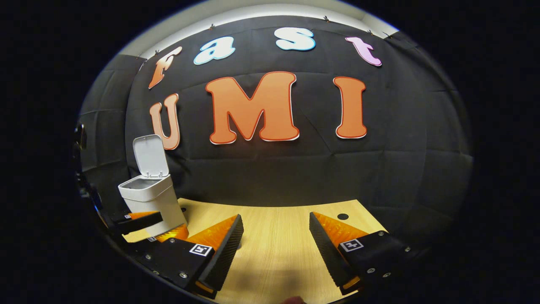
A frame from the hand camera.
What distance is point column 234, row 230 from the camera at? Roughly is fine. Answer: Roughly 4 in.
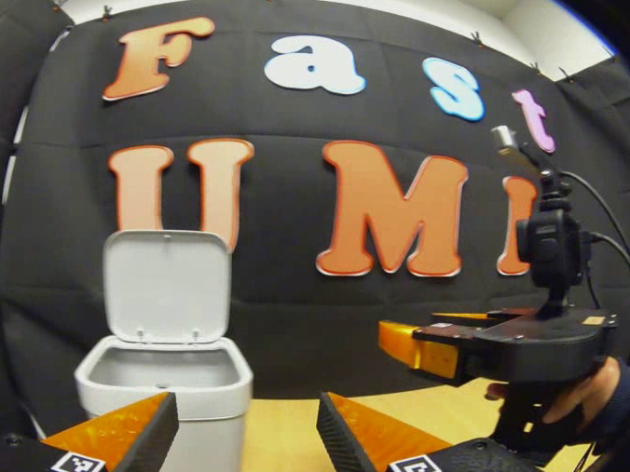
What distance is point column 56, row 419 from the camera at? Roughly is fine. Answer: Roughly 17 in.
